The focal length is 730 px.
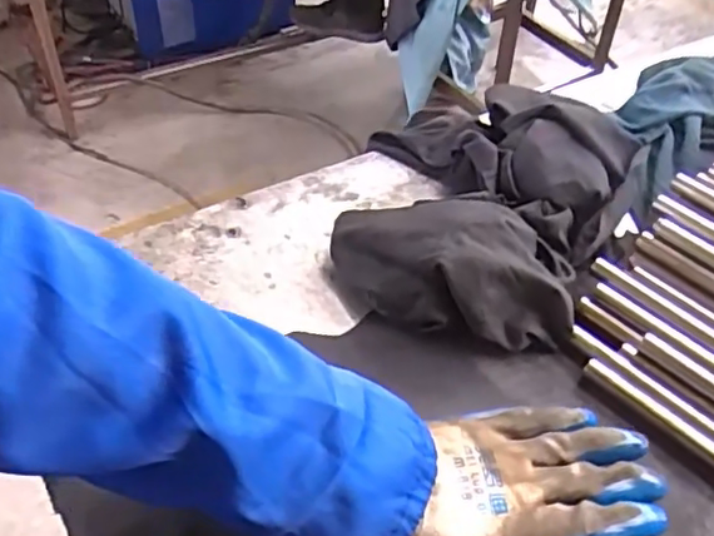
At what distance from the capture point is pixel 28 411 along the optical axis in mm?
288

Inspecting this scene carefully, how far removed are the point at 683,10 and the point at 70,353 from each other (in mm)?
2530

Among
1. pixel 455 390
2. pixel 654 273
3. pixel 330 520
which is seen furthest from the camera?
pixel 654 273

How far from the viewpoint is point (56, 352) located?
0.284m

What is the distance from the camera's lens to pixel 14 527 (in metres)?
1.118

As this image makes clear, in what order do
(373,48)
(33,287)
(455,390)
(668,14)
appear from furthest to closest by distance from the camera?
1. (668,14)
2. (373,48)
3. (455,390)
4. (33,287)

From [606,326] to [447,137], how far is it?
0.224 metres

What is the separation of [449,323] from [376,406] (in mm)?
143

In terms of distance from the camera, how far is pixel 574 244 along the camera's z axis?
549 millimetres

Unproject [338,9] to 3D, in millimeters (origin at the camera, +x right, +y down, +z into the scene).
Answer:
(-48, -687, 1945)

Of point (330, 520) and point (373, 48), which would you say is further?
point (373, 48)

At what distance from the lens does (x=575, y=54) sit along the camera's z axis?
213.8 centimetres

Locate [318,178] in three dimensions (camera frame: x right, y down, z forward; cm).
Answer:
(-3.2, -7.4, 60.7)

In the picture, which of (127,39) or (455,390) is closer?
(455,390)

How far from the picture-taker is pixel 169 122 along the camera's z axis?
1.831m

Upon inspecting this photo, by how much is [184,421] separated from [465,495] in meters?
0.148

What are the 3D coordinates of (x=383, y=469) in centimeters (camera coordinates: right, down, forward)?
(1.2, 9.3, 33.8)

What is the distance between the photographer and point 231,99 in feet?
6.515

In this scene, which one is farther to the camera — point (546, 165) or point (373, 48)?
point (373, 48)

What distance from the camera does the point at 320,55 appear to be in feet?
6.552

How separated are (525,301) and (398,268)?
87mm

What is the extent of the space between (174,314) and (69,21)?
6.679 feet

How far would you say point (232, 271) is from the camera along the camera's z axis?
0.529 metres
